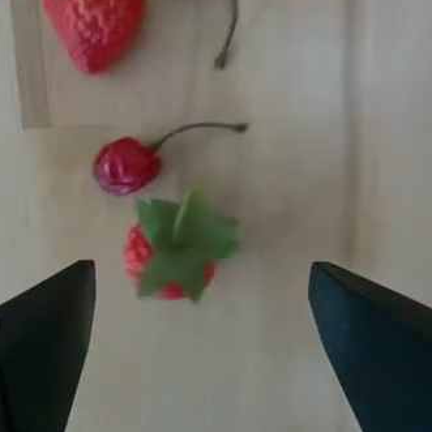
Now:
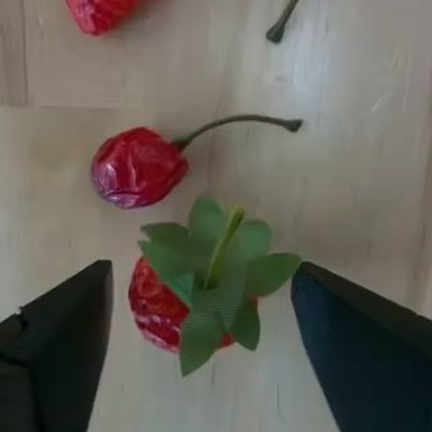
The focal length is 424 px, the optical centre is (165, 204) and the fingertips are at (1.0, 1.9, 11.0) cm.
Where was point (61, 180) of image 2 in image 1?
[75, 180]
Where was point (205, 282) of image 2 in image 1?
[173, 241]
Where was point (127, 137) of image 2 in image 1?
[115, 144]
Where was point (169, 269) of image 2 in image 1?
[150, 233]
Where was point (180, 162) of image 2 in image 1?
[155, 159]
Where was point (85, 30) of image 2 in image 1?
[84, 72]
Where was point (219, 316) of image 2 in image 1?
[186, 267]
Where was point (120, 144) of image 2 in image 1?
[111, 149]
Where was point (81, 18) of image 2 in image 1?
[80, 65]
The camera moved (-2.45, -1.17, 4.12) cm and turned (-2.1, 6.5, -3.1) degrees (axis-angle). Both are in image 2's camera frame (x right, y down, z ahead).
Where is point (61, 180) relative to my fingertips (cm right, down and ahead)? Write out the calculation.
Match in image 1: (75, 180)
Lens distortion: small
Corrected for the turn = (75, 180) rotated by (2.1, -6.5, 3.1) degrees = (25, 157)
Disparity in x = 25 - 61 = -36 px
Pixels from centre = 25 - 165 = -140 px
Depth = (focal length * move right - pixels from centre * move ahead) / disparity = (424 * (-2.45) - (-140) * 4.12) / (-36) = (-1038.8 - (-576.8)) / (-36) = -462 / (-36) = 12.8 cm
Right of the camera = (x - centre x) * depth / focal length = (61 - 165) * 12.8 / 424 = -3.1 cm
Down from the camera = (y - centre y) * depth / focal length = (180 - 204) * 12.8 / 424 = -0.7 cm
Offset = (right, down, depth) - fingertips = (-3.1, -0.7, 12.8) - (1.0, 1.9, 11.0) = (-4.1, -2.6, 1.8) cm
Between the fingers? no
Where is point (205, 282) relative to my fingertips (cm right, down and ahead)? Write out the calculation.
Match in image 1: (173, 241)
Lens distortion: small
Corrected for the turn = (173, 241) rotated by (2.1, -6.5, 3.1) degrees = (123, 225)
Disparity in x = 123 - 205 = -82 px
Pixels from centre = 123 - 165 = -42 px
Depth = (focal length * move right - pixels from centre * move ahead) / disparity = (424 * (-2.45) - (-42) * 4.12) / (-82) = (-1038.8 - (-173.04)) / (-82) = -865.76 / (-82) = 10.6 cm
Right of the camera = (x - centre x) * depth / focal length = (205 - 165) * 10.6 / 424 = 1.0 cm
Down from the camera = (y - centre y) * depth / focal length = (282 - 204) * 10.6 / 424 = 1.9 cm
Offset = (right, down, depth) - fingertips = (1.0, 1.9, 10.6) - (1.0, 1.9, 11.0) = (0.0, 0.0, -0.4) cm
Between the fingers? yes
